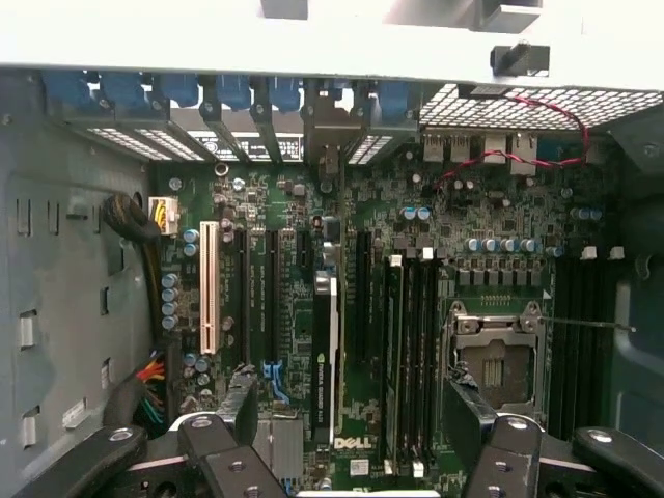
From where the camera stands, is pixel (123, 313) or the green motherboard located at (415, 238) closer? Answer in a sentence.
Depth-wise, of pixel (123, 313) and the green motherboard located at (415, 238), the nearer is pixel (123, 313).
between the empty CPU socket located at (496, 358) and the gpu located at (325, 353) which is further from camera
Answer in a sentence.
Comparing the gpu located at (325, 353) and the empty CPU socket located at (496, 358), the more distant object is the empty CPU socket.
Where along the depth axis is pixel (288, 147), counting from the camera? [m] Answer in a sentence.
Seen from the camera, pixel (288, 147) lies at a depth of 0.275 meters.
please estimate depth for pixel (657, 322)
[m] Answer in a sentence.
The z-distance from the camera to pixel (657, 322) is 0.265 meters.
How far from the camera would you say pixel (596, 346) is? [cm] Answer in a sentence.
From where the picture was taken, pixel (596, 346) is about 29.4 centimeters away.
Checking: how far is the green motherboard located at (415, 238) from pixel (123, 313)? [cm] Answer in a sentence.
The segment joining the green motherboard located at (415, 238) and pixel (123, 313) has a length of 18.9 centimeters.
